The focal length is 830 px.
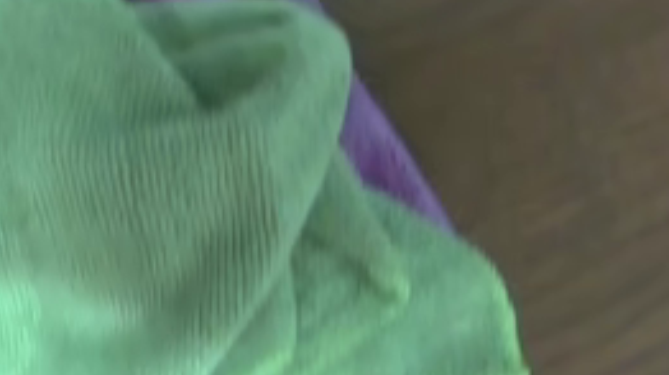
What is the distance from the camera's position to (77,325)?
7.69 inches

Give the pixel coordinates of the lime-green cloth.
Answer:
[121, 202]

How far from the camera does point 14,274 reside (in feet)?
0.640

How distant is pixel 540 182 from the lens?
333 mm

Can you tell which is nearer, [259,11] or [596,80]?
[259,11]

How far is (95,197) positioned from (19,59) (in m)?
0.040

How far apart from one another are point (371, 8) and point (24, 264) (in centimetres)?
20.7

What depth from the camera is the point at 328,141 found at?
201 mm

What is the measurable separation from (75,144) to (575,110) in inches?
8.73

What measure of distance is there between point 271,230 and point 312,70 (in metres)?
0.040

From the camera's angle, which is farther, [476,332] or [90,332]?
[476,332]

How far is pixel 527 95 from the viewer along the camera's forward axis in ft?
1.136

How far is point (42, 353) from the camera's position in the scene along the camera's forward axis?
0.654 feet

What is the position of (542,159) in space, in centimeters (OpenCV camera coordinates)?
(7.8, -1.1, 33.7)

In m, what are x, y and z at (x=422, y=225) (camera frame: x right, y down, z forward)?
(0.023, 0.011, 0.236)

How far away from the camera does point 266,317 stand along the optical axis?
0.200m

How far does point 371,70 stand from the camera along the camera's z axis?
345 millimetres

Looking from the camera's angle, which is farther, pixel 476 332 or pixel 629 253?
pixel 629 253
